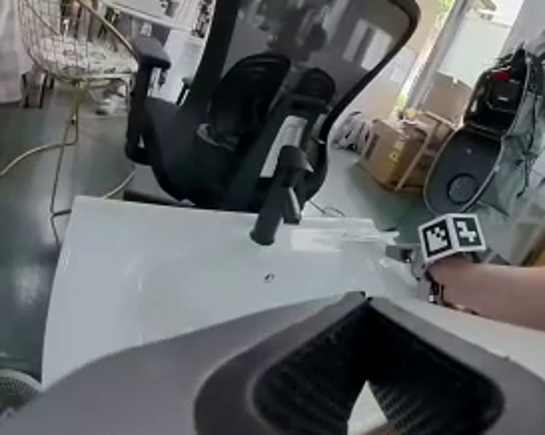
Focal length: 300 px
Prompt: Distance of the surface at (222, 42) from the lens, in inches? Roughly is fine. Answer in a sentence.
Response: Relative to the camera, the surface at (222, 42) sits at a depth of 21 inches.

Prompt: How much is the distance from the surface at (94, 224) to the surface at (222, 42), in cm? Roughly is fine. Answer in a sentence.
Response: In the real scene, the surface at (94, 224) and the surface at (222, 42) are separated by 39 centimeters, point to point.

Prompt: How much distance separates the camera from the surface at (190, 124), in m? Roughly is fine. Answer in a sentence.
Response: From the viewpoint of this photo, the surface at (190, 124) is 0.66 meters away.

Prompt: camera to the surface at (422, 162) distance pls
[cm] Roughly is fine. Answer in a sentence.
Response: The distance from the camera to the surface at (422, 162) is 239 centimeters.

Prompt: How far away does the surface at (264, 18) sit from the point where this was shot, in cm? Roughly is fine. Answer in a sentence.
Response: Relative to the camera, the surface at (264, 18) sits at a depth of 52 centimeters.

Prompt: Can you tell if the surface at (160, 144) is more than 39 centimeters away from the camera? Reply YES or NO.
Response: YES.

